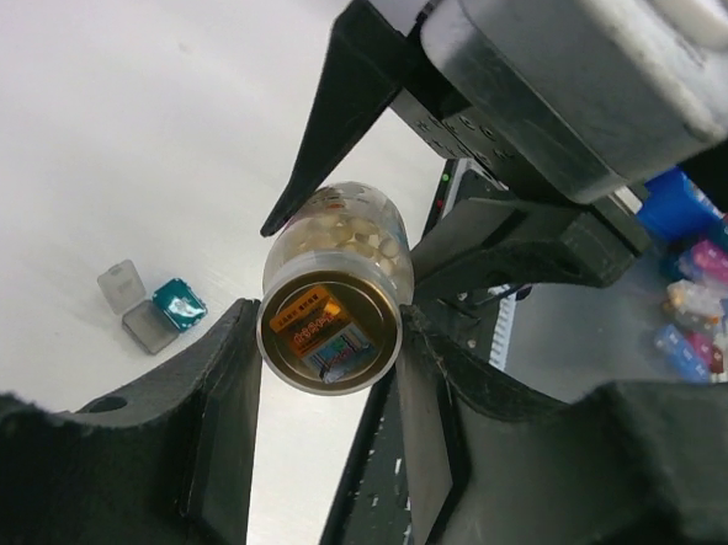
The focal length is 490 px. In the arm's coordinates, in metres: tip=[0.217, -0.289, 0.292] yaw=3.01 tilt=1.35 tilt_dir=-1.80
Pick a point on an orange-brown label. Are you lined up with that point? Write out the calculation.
Orange-brown label: at (307, 322)
Where the gripper would land if lowered straight down: (329, 311)
Gap right in the picture: about -0.015 m
Gap up in the picture: about -0.013 m
Picture right, in the arm's axes = (cos(yaw), sin(yaw)) = (cos(3.01), sin(3.01)) = (-0.991, 0.131)
Picture up, in the arm's axes = (-sin(yaw), cos(yaw)) = (-0.131, -0.991)
Move = gap right * picture right + gap up * picture up = -0.015 * (-0.991, 0.131) + (-0.013) * (-0.131, -0.991) = (0.017, 0.011) m
New position = tip + move = (0.217, -0.289) + (0.017, 0.011) = (0.234, -0.278) m
Distance to move = sqrt(0.017^2 + 0.011^2) = 0.02025 m
Lined up (within 0.02 m)? 0.02025 >= 0.02, so no
